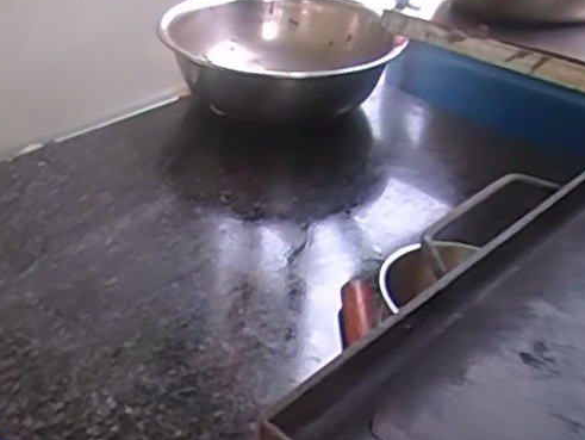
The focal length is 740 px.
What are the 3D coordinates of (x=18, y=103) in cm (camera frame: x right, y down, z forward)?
(-57.9, -24.5, 151.2)

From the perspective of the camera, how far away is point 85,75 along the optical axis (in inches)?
58.21

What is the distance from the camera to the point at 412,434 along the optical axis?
1.272 feet

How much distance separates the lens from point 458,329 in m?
0.450

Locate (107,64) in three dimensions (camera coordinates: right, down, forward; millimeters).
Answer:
(-376, -314, 1461)

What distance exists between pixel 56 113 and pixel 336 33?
0.683 meters

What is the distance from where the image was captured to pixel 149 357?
664 mm

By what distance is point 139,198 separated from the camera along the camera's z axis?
0.878 m

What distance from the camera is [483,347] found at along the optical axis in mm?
443

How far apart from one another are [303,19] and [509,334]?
797mm

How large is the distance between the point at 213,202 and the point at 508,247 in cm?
45.6

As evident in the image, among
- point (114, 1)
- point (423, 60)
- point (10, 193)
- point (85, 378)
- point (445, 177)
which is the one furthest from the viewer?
point (114, 1)

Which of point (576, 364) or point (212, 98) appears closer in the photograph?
point (576, 364)

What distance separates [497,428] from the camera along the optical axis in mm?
394

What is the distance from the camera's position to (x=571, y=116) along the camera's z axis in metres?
1.165

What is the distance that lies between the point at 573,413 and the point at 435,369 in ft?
0.232

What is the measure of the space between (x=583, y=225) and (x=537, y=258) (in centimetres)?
6.4

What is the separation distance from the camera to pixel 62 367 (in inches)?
25.41

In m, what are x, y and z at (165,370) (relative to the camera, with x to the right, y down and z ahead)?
(-0.112, 0.129, 0.654)

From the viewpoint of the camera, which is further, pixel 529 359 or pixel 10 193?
pixel 10 193

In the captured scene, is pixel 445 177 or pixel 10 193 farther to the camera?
pixel 445 177

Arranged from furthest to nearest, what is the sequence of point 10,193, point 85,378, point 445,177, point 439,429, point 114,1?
1. point 114,1
2. point 445,177
3. point 10,193
4. point 85,378
5. point 439,429

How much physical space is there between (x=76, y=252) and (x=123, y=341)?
0.490 feet
